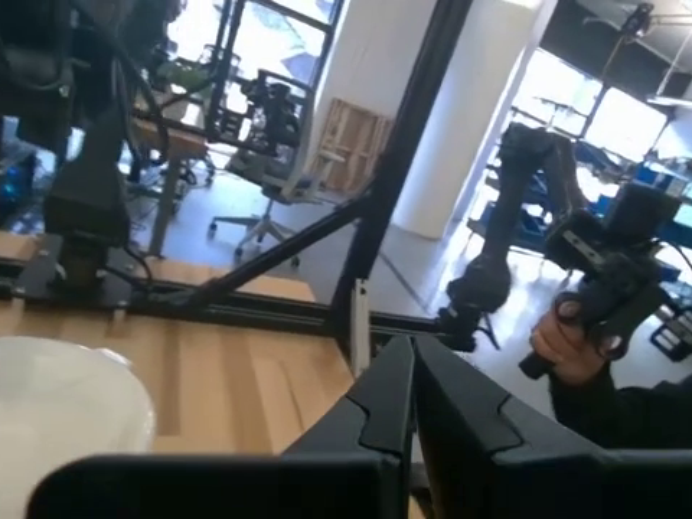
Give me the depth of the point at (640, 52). 4727 mm.
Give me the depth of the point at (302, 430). 526 mm.
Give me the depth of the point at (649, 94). 4846 mm.
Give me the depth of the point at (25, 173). 2280 mm.
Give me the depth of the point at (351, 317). 711 mm.
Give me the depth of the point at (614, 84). 4826 mm.
